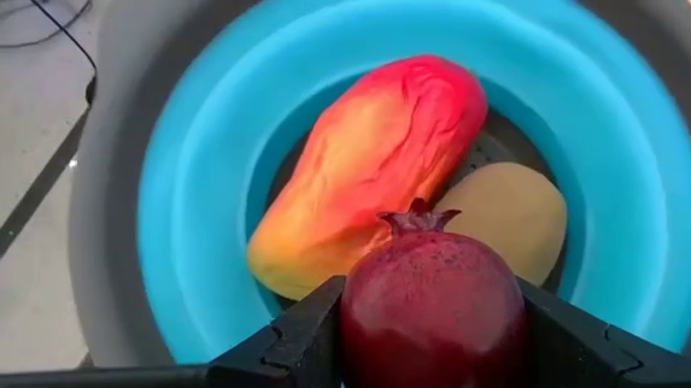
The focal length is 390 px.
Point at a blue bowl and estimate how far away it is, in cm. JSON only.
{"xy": [627, 181], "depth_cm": 13.9}
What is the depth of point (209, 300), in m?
0.13
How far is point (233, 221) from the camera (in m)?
0.15
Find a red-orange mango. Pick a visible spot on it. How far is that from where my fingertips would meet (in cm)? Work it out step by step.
Where the fingertips would meet: pixel (424, 289), depth ≈ 11.0 cm
Red-orange mango: pixel (374, 169), depth ≈ 13.7 cm
Ahead = object depth - fingertip depth = 13.7 - 11.0 = 2.7 cm
Right of the fingertips ≈ -1.5 cm
Down from the fingertips ≈ -3.7 cm
Total distance = sqrt(ahead^2 + right^2 + down^2) = sqrt(2.7^2 + (-1.5)^2 + (-3.7)^2) = 4.8 cm
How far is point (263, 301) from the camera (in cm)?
14.9
